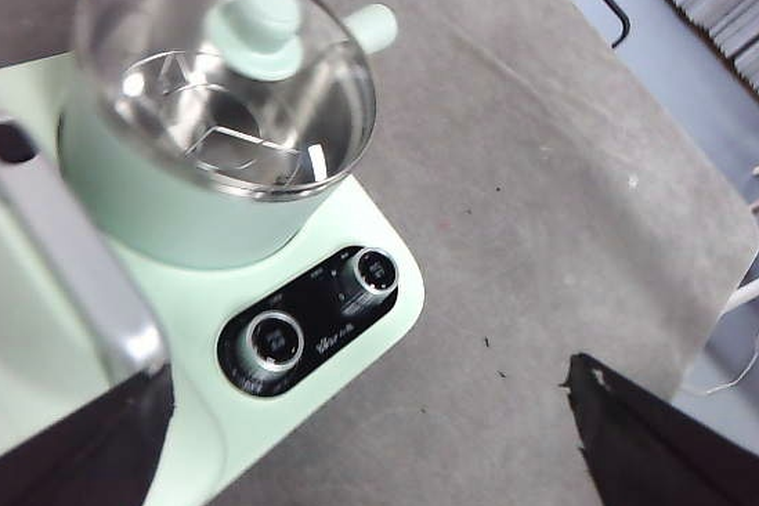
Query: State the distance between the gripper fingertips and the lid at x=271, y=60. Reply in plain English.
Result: The lid at x=271, y=60 is located 217 mm from the end effector's fingertips.
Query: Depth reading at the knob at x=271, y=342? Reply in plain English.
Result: The image puts the knob at x=271, y=342 at a depth of 334 mm.
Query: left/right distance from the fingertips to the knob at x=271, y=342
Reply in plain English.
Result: The sideways correction needed to align the end effector with the knob at x=271, y=342 is 55 mm left.
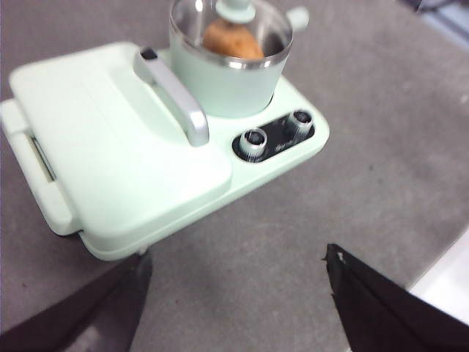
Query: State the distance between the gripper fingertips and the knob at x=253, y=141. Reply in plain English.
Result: The knob at x=253, y=141 is located 302 mm from the end effector's fingertips.
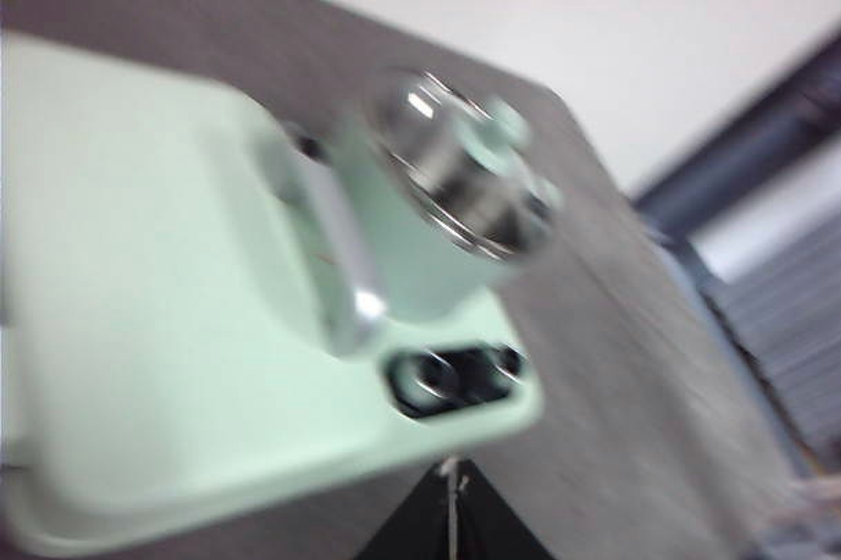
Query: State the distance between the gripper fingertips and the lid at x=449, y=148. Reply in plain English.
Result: The lid at x=449, y=148 is located 325 mm from the end effector's fingertips.
